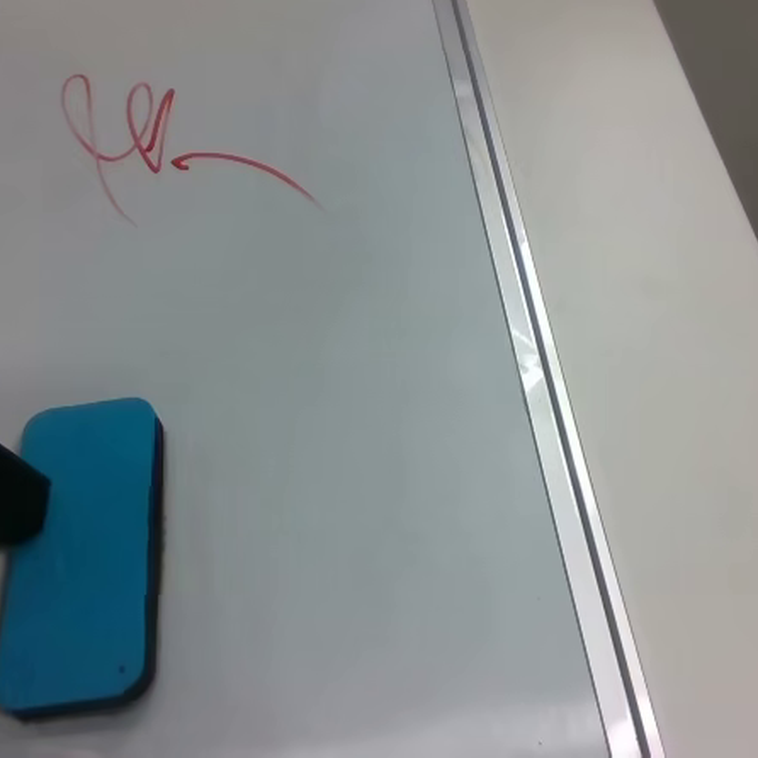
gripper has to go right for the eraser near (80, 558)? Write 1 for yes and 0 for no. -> 0
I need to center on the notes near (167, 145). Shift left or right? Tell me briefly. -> Left.
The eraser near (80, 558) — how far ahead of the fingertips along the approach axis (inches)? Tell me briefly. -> Approx. 9.1 inches.
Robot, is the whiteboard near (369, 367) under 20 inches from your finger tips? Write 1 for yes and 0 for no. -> 1
